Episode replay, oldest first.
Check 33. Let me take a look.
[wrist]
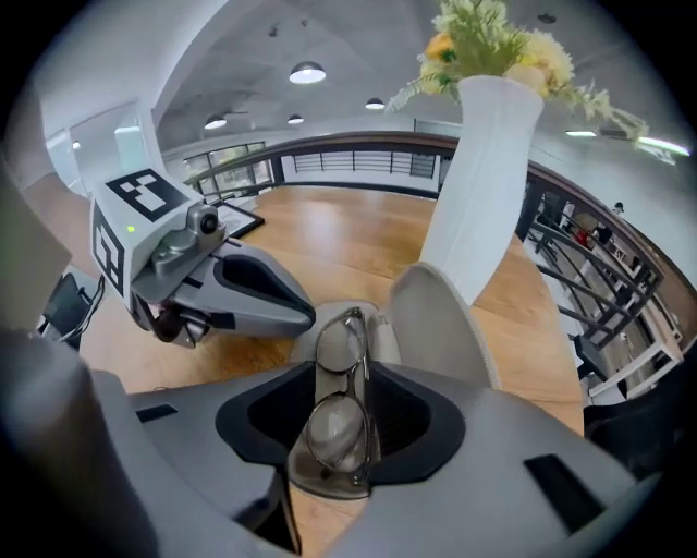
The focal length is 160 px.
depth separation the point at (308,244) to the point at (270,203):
220 mm.
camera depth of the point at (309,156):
5907 mm.
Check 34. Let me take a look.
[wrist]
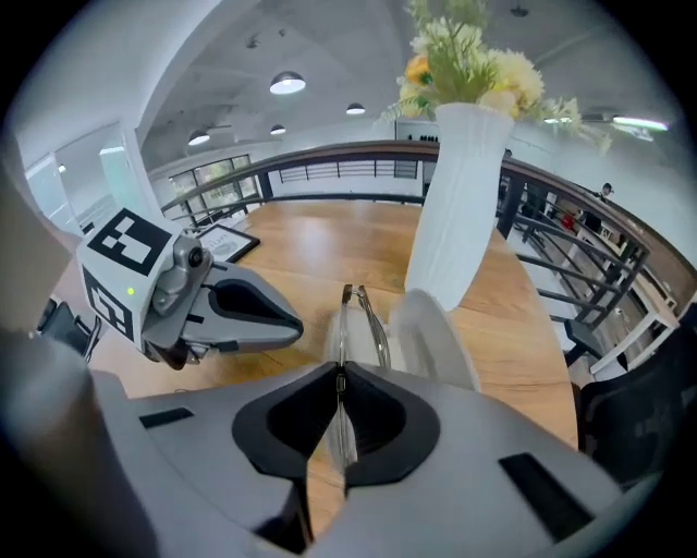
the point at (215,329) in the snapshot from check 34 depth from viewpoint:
109 mm.
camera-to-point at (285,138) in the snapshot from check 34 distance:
5099 mm.
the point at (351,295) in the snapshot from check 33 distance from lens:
212 mm.
